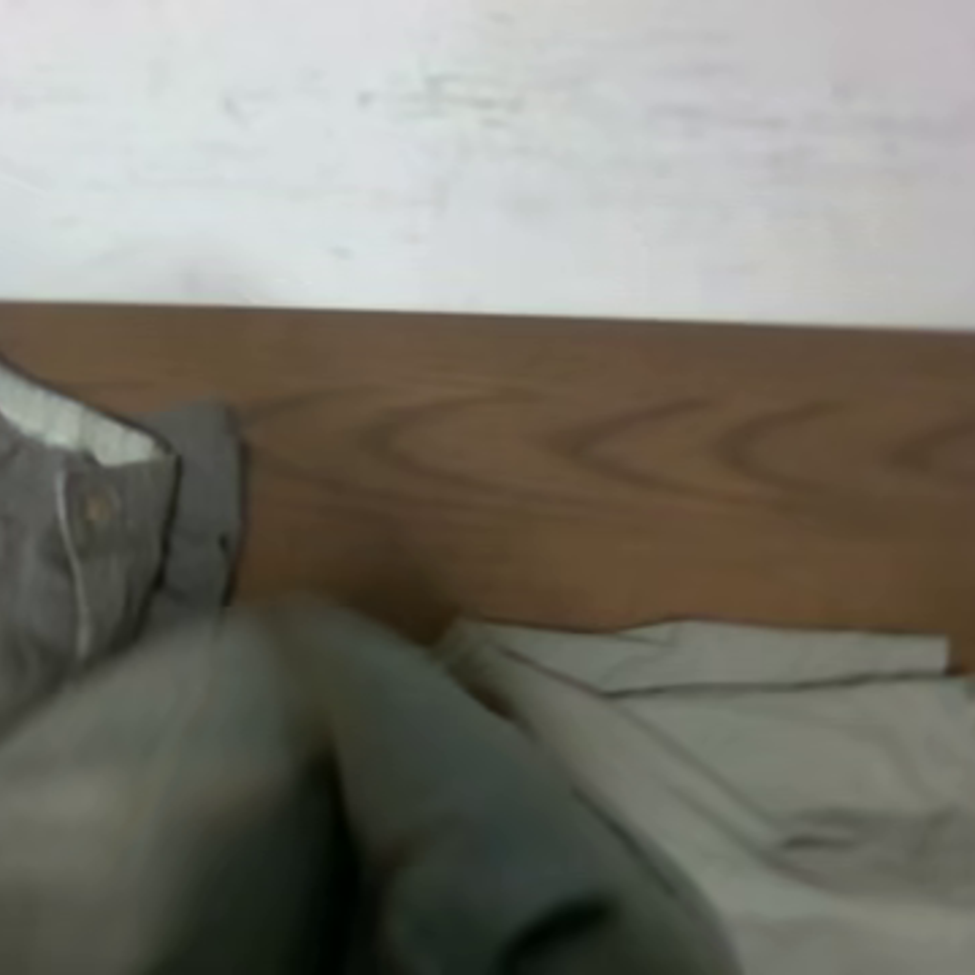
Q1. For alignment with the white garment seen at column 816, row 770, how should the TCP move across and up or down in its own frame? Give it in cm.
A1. 18.7 to the right, 21.9 down

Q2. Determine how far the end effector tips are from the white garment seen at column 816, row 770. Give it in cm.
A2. 36.9

